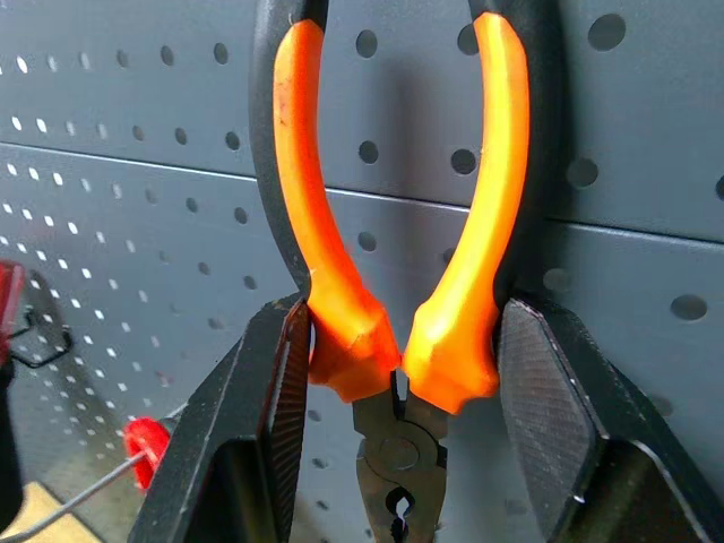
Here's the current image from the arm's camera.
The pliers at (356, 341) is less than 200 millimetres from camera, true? yes
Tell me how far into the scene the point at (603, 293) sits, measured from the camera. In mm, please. Looks like 96 millimetres.
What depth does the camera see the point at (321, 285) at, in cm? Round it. Somewhere near 9 centimetres.
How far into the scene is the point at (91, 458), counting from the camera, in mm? About 313 millimetres.
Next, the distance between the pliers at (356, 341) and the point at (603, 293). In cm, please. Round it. Around 6 centimetres, point to point.
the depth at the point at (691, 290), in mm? Estimated at 90 millimetres.
